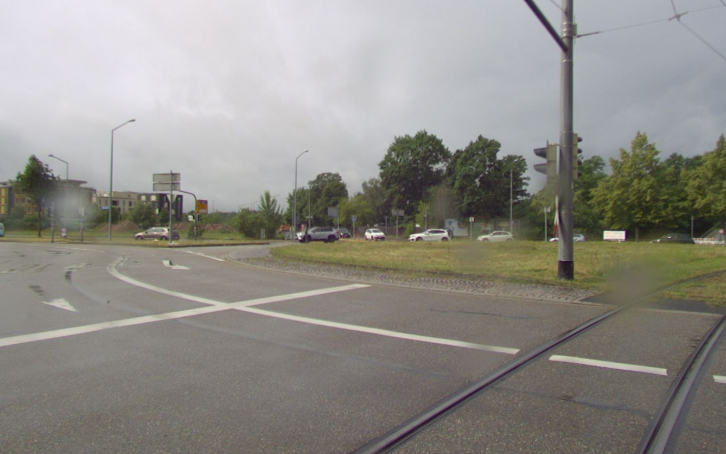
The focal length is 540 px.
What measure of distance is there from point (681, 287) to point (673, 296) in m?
2.65

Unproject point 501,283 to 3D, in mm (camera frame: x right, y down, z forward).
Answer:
(3174, 1264, 12774)

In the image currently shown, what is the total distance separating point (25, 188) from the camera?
66.4m

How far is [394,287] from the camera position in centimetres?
1273

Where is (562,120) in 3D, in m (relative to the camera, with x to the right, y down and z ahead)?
(4.62, -2.42, 12.78)

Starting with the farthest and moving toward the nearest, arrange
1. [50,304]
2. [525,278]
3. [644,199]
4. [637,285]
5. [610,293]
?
[644,199]
[525,278]
[637,285]
[610,293]
[50,304]

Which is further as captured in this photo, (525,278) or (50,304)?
(525,278)

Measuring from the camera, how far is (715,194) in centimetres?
6260

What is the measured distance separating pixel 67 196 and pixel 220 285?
67.0 m

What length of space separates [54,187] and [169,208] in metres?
45.1

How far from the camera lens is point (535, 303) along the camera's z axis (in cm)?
1037

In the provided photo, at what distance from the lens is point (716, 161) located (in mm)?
64784

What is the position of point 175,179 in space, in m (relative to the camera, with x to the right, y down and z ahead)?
(-12.83, -3.15, 36.28)

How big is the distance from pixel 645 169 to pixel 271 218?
4603 cm

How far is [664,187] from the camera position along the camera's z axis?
6634 cm

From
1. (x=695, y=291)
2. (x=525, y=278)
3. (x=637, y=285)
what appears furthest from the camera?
(x=525, y=278)

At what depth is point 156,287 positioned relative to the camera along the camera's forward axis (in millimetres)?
12847

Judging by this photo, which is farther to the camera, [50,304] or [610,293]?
[610,293]

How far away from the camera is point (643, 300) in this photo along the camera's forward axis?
1040cm

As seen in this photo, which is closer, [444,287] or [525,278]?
[444,287]

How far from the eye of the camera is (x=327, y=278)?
48.2 ft

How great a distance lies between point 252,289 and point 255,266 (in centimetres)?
643

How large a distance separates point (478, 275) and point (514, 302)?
11.9 ft
